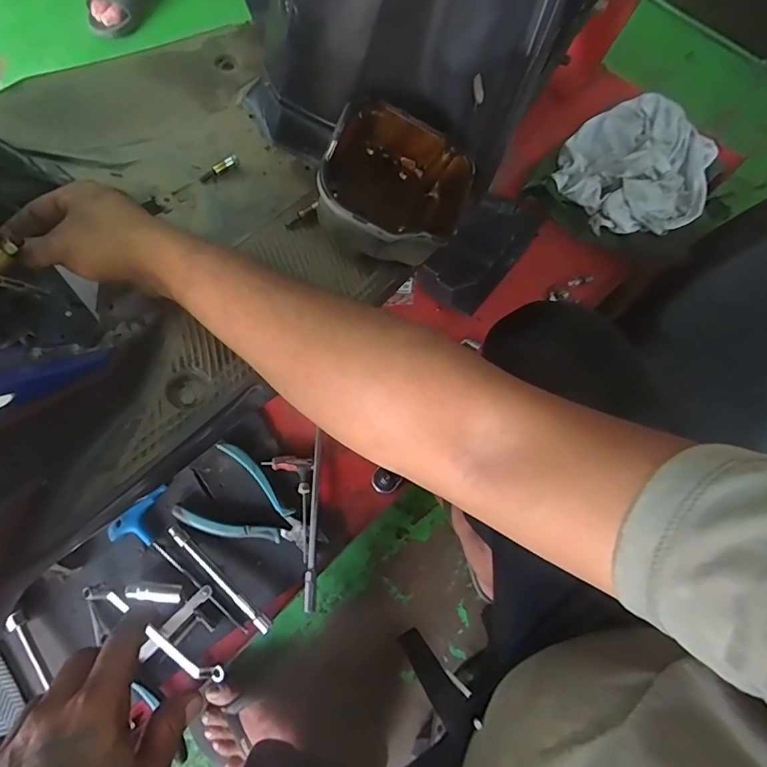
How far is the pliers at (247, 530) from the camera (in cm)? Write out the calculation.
Opposite edges: (172, 507), (305, 555)
Physical size across the line of sight ≈ 17.3 cm
Size in the image = sqrt((305 - 172)^2 + (555 - 507)^2) = 141 px
Focal length ≈ 470 px
Depth = focal length * physical size / size in the image = 470 * 17.3 / 141 = 57.7 cm
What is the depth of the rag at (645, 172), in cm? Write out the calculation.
Opposite edges: (556, 160), (717, 159)
Physical size across the line of sight ≈ 24.7 cm
Size in the image = sqrt((717 - 556)^2 + (160 - 159)^2) = 161 px
Depth = focal length * physical size / size in the image = 470 * 24.7 / 161 = 72.1 cm
